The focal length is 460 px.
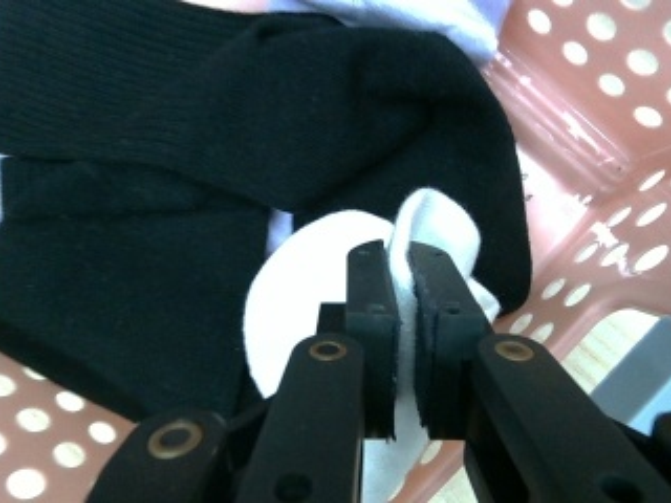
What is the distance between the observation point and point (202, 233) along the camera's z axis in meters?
0.145

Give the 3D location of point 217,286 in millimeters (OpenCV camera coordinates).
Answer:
(-38, 11, 147)

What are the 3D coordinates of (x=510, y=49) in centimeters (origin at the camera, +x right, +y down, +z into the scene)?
(6.0, -6.9, 15.3)

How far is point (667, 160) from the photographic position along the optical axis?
13.6 centimetres

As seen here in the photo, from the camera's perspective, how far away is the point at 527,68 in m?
0.154

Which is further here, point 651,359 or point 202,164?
point 202,164

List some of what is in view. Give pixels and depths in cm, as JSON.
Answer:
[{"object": "black sock", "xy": [170, 179], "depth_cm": 14.3}, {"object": "white sock", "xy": [330, 283], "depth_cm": 12.2}]

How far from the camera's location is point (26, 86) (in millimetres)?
160

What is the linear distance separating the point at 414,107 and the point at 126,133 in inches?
3.50

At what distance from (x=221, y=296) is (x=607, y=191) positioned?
0.446ft

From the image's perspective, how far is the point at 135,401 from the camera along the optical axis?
15.1 cm

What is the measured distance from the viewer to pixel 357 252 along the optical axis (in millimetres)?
108

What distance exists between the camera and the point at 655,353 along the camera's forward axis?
3.38 inches

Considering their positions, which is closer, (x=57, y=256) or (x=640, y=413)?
(x=640, y=413)

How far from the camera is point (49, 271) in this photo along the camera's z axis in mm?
141

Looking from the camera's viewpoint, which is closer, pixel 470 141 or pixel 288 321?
pixel 288 321

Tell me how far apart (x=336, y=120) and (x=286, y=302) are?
56 mm

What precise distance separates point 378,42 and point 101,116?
0.092 meters
